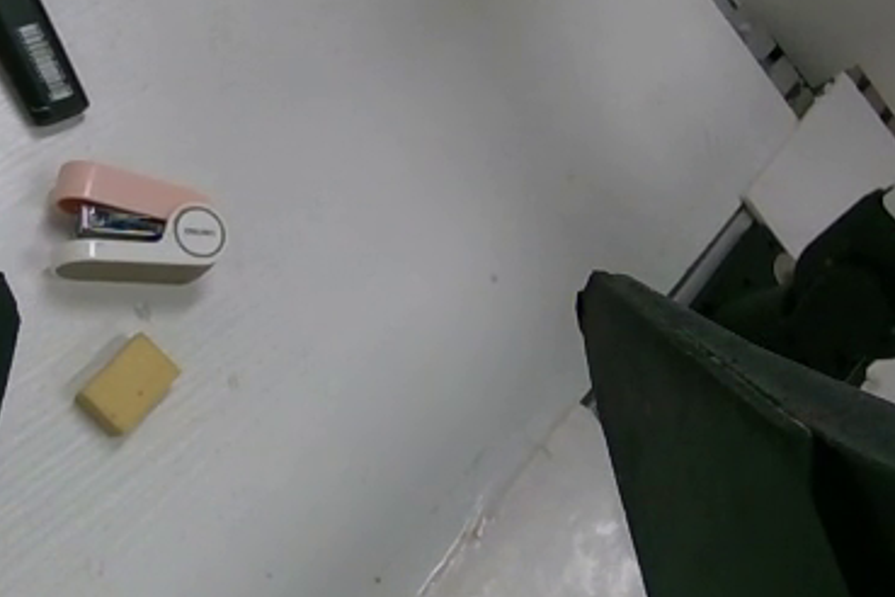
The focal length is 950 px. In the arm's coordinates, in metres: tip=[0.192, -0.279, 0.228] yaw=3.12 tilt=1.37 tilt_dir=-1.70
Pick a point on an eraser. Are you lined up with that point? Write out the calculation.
Eraser: at (129, 384)
Spot straight below the gripper: (13, 487)
Gap right in the picture ≈ 0.033 m
Gap up in the picture ≈ 0.037 m
Picture right, in the arm's axes = (cos(yaw), sin(yaw)) = (cos(3.12), sin(3.12)) = (-1.000, 0.022)
Picture up, in the arm's axes = (-sin(yaw), cos(yaw)) = (-0.022, -1.000)
Move = gap right × picture right + gap up × picture up = 0.033 × (-1.000, 0.022) + 0.037 × (-0.022, -1.000) = (-0.034, -0.036) m
Target = tip + move = (0.192, -0.279) + (-0.034, -0.036) = (0.158, -0.315) m
Length of the move = √((-0.034)² + (-0.036)²) = 0.050 m
Lined up (within 0.02 m)? 0.050 ≥ 0.02, so no
